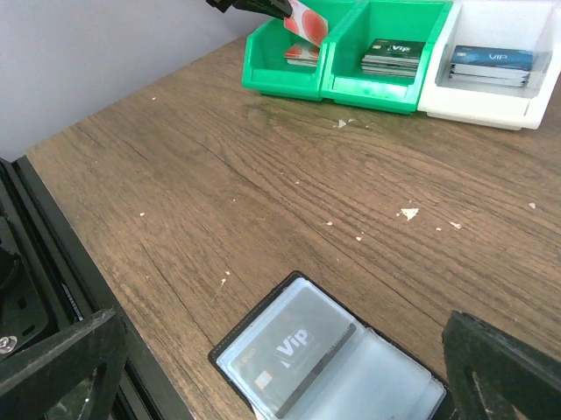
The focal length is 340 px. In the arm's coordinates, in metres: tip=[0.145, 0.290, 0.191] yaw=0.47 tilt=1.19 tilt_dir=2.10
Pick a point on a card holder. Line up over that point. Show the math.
Card holder: pixel (376, 381)
Spot straight below the gripper: below the picture
Offset right in the picture ≈ 0.037 m
Offset up in the picture ≈ 0.033 m
Picture right, in the arm's axes = (cos(yaw), sin(yaw)) = (cos(0.47), sin(0.47)) = (0.892, 0.453)
Picture up, in the arm's axes = (-sin(yaw), cos(yaw)) = (-0.453, 0.892)
Move = offset right · picture right + offset up · picture up = 0.037 · (0.892, 0.453) + 0.033 · (-0.453, 0.892) = (0.018, 0.046) m
New position = tip + move = (0.145, 0.290) + (0.018, 0.046) = (0.163, 0.336) m
Length of the move = √(0.018² + 0.046²) = 0.049 m
Lined up before moving (within 0.02 m)? 0.049 ≥ 0.02, so no
